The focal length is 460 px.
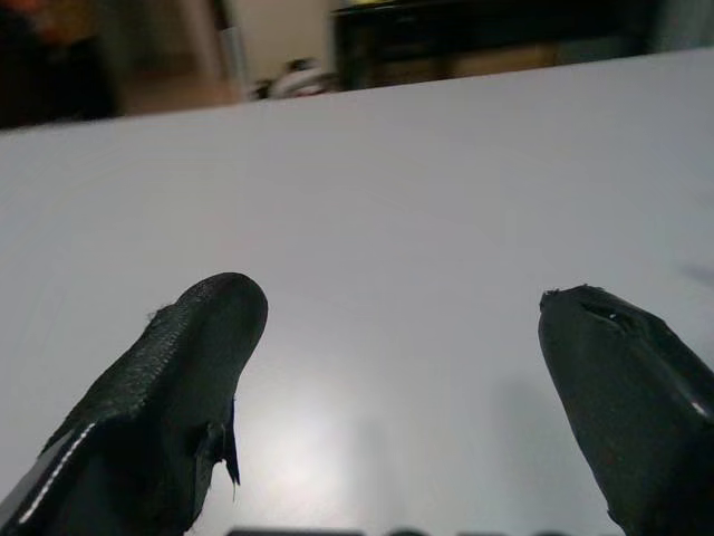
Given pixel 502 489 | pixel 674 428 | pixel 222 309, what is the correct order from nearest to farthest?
pixel 674 428, pixel 222 309, pixel 502 489

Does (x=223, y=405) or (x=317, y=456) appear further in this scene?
(x=317, y=456)

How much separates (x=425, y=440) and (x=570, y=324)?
12.5 centimetres

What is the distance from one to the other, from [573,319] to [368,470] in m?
0.13

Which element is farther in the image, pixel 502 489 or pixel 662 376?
pixel 502 489

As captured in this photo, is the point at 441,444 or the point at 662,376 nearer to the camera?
the point at 662,376

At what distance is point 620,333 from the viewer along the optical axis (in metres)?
0.07

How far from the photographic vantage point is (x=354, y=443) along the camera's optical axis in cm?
19.8

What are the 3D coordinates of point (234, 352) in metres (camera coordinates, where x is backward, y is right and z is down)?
(-0.086, -0.023, 0.016)

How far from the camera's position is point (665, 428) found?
6.3 cm

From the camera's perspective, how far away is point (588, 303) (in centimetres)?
8.3

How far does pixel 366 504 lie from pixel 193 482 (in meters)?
0.13

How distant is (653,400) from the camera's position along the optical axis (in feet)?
0.21

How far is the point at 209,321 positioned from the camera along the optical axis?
0.08 m

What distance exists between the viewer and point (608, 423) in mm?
76

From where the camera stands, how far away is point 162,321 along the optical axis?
2.96 inches

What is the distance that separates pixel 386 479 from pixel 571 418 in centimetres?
11.6

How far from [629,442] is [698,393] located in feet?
0.05

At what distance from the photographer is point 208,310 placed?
79 millimetres

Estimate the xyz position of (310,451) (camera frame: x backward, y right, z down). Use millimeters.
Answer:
(-197, -21, 78)

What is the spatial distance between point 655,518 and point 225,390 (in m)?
0.07

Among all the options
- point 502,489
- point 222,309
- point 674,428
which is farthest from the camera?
point 502,489

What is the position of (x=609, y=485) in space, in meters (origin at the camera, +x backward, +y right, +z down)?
(-0.076, 0.042, 0.036)
